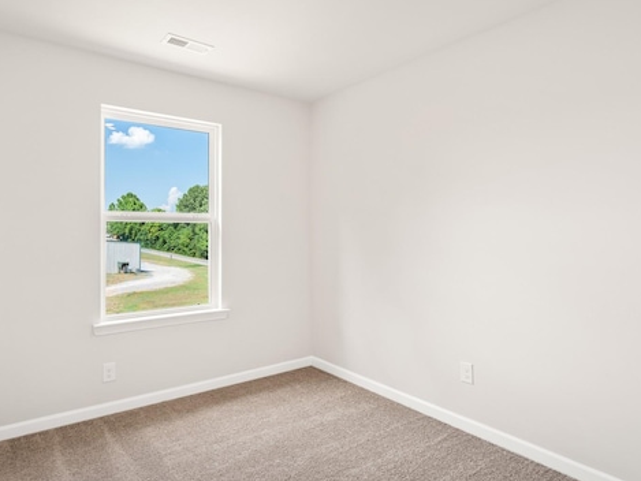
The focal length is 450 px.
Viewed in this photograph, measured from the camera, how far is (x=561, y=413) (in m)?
2.42

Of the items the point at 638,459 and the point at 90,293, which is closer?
the point at 638,459

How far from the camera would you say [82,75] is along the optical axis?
283cm

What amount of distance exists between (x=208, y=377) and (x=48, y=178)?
1837mm

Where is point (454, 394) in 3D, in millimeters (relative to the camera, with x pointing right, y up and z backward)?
(849, -977, -2940)

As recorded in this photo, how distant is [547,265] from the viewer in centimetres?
246

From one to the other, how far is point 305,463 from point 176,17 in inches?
100

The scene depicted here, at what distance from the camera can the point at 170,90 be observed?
10.6ft

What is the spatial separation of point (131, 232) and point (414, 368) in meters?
2.23

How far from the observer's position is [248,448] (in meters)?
2.59

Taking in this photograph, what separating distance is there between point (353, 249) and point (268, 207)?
2.65 feet

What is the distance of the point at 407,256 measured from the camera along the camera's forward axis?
10.6ft

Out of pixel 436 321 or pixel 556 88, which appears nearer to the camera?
pixel 556 88

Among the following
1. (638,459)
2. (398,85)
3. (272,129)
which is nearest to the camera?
(638,459)

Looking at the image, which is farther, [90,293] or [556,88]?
[90,293]

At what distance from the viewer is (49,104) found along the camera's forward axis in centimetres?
272

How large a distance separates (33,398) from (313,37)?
280 cm

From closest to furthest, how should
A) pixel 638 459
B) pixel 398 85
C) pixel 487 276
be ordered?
pixel 638 459 < pixel 487 276 < pixel 398 85

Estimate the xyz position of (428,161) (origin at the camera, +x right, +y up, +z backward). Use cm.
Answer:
(72, 53, -306)

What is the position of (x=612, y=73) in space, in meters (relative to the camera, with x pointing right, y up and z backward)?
(1.39, 0.80, -2.19)

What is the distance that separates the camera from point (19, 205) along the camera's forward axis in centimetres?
262

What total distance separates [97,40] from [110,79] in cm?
31

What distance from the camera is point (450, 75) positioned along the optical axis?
2898mm
